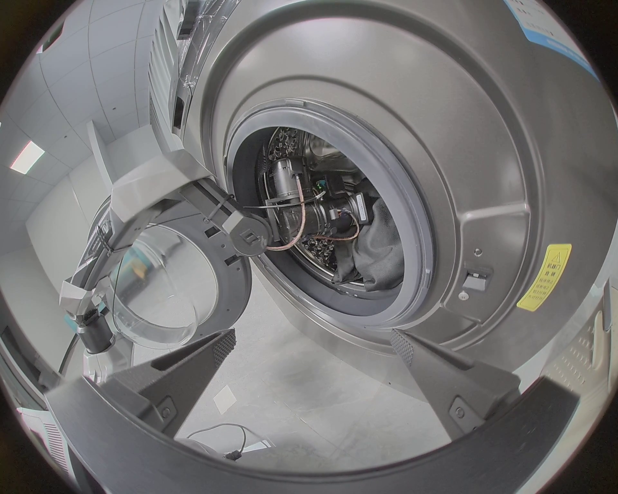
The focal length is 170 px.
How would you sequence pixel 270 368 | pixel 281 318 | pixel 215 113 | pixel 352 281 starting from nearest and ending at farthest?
pixel 215 113 → pixel 352 281 → pixel 270 368 → pixel 281 318

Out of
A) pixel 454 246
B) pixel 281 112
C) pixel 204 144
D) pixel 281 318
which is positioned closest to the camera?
pixel 454 246

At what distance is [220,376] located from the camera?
552mm

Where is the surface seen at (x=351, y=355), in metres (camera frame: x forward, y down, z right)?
(0.380, 0.281, 0.108)

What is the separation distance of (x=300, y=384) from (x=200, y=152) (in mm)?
693

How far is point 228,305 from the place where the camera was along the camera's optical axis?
0.385 m

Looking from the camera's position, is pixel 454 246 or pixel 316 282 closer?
pixel 454 246

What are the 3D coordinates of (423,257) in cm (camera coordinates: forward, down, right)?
(10.6, 0.8, 8.2)

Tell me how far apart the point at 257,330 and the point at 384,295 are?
2.223 ft

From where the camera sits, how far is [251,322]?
782 millimetres

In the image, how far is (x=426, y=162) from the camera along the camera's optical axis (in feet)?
0.246

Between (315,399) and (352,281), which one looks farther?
(315,399)

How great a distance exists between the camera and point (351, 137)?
93mm

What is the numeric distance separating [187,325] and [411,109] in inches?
23.29

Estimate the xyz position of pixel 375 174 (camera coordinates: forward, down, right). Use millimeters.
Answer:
(98, -47, 43)

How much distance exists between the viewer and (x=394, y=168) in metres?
0.089

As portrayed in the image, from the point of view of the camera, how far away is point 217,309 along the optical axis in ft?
1.220

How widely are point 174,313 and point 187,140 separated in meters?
0.432

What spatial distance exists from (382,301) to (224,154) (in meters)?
0.331

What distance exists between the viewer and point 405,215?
10.0cm

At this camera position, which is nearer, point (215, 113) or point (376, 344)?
point (215, 113)

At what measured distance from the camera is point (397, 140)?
78 mm

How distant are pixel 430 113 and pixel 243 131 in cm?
17.1
